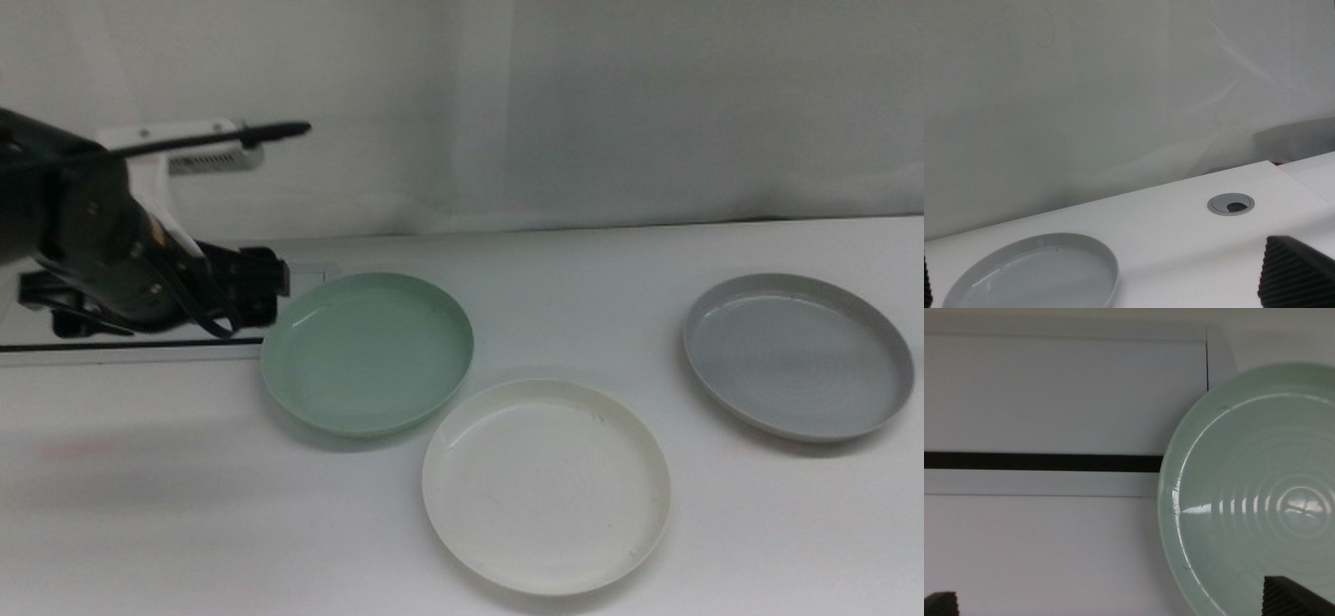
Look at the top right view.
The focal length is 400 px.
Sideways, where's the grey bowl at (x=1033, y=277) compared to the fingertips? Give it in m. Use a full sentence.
Compared with the fingertips, the grey bowl at (x=1033, y=277) sits off to the side by 0.062 m to the left.
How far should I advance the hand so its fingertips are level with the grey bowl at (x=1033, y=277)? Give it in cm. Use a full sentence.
Along the tool axis, the grey bowl at (x=1033, y=277) sits beyond the tool tip by 28.6 cm.
